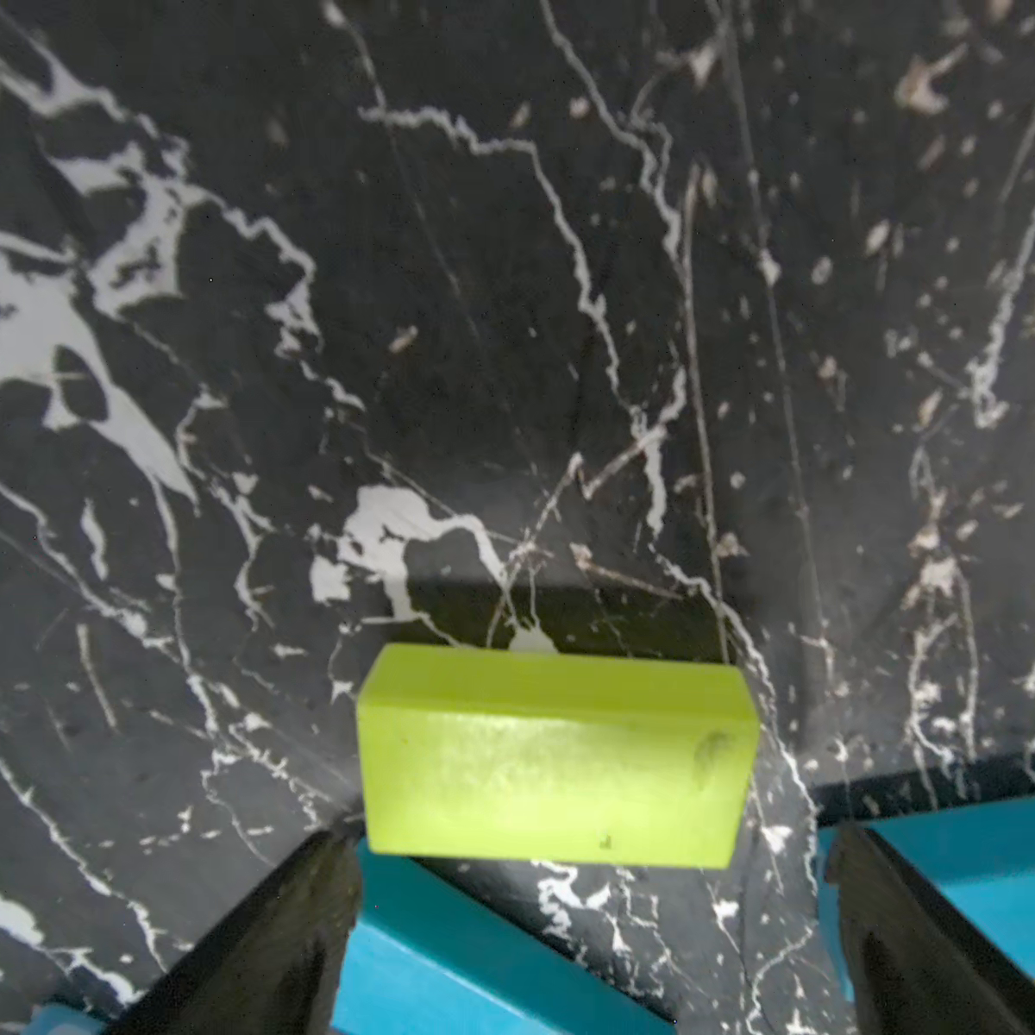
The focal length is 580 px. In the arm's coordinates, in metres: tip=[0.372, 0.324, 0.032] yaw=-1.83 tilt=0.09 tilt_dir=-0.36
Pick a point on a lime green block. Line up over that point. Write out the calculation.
Lime green block: at (555, 761)
Going straight down, the gripper lands at: (601, 849)
Error right in the picture ≈ -0.007 m
Error up in the picture ≈ 0.019 m
Picture right, in the arm's axes = (cos(yaw), sin(yaw)) = (cos(-1.83), sin(-1.83)) = (-0.256, -0.967)
Picture up, in the arm's axes = (-sin(yaw), cos(yaw)) = (0.967, -0.256)
Move = error right × picture right + error up × picture up = -0.007 × (-0.256, -0.967) + 0.019 × (0.967, -0.256) = (0.020, 0.002) m
Goal = tip + move = (0.372, 0.324) + (0.020, 0.002) = (0.392, 0.326) m
Length of the move = √(0.020² + 0.002²) = 0.02010 m
Lined up before moving (within 0.02 m)? 0.02010 ≥ 0.02, so no
